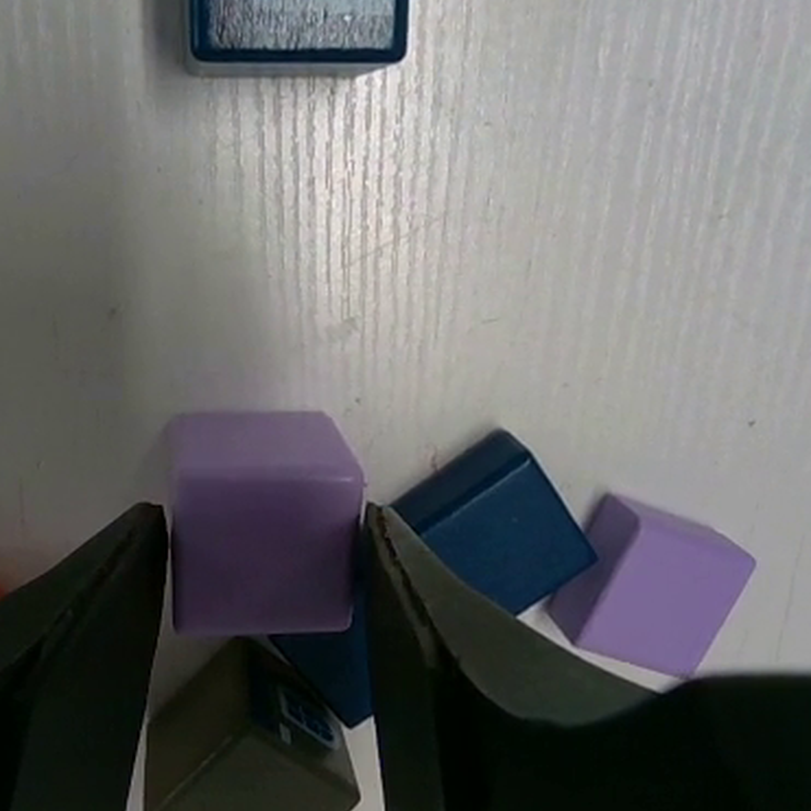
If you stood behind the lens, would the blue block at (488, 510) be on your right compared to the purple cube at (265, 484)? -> yes
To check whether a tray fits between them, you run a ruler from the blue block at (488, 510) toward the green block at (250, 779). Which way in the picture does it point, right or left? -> left
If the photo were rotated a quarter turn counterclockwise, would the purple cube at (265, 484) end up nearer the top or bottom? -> bottom
